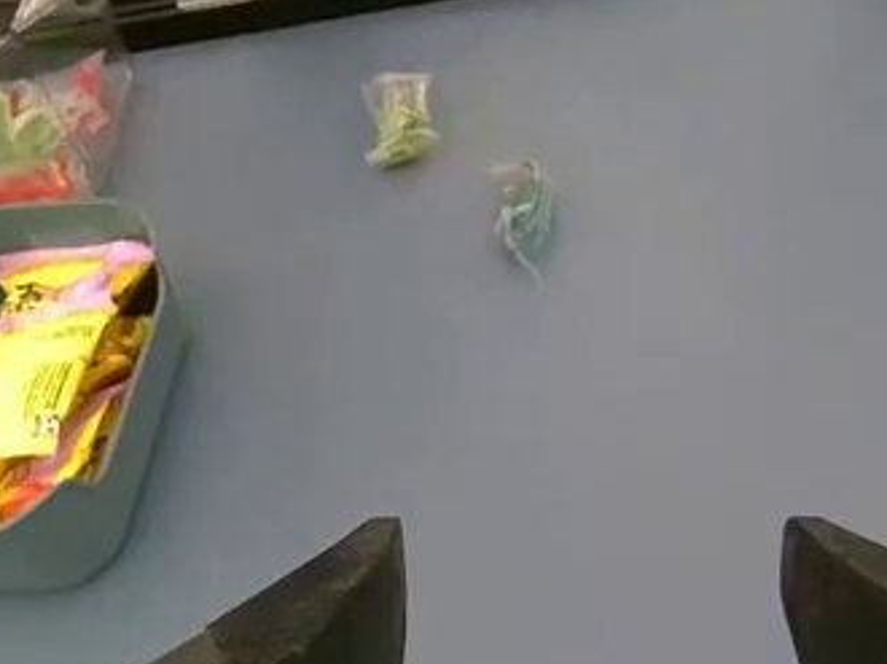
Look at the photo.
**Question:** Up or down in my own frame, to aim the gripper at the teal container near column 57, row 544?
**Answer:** down

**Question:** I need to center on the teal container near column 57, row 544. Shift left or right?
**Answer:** left

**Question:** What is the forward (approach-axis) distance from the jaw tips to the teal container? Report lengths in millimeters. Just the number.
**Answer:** 166

